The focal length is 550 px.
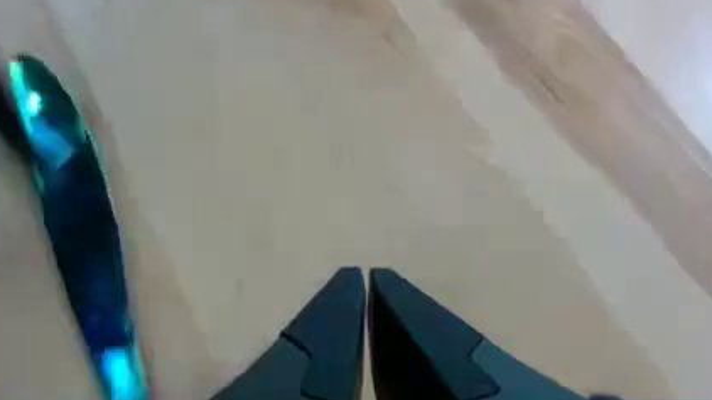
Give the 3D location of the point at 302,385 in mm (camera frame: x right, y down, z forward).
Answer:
(-6, 21, 61)

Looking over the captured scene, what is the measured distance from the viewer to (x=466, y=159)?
15.7 cm

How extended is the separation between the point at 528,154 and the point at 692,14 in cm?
6.8

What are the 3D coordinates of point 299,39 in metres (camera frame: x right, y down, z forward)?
(-0.018, -0.050, 0.171)

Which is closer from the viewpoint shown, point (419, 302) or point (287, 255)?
point (419, 302)

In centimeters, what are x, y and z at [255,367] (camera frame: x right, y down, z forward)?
(-1.2, 2.0, 6.6)

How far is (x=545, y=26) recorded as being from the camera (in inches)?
6.66

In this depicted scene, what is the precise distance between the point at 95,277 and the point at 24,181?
41mm

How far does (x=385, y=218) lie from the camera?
0.499 feet

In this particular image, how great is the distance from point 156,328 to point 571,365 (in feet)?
0.353

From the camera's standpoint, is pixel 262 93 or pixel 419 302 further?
pixel 262 93

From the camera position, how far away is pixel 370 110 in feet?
0.532

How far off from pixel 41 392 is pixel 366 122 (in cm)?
11.5

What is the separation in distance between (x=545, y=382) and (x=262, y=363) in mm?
33

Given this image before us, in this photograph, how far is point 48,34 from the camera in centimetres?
17.5

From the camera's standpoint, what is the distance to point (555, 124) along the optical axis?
15.9cm

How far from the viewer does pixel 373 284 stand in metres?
0.095

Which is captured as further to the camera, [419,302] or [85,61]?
[85,61]

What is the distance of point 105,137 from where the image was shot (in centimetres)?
16.2

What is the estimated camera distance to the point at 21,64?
16.4 cm
